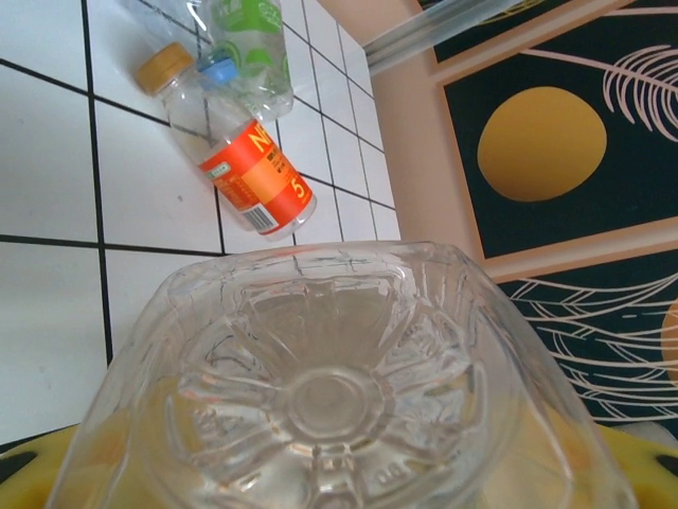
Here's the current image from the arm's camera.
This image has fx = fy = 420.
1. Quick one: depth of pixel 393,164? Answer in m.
Somewhere near 0.757 metres.
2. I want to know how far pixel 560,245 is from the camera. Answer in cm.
62.2 centimetres, roughly.
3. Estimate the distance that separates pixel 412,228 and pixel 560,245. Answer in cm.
23.4 centimetres
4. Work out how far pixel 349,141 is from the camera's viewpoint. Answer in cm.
Somewhere near 59.2 centimetres.
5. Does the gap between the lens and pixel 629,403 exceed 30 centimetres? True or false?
true
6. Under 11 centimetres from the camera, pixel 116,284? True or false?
false
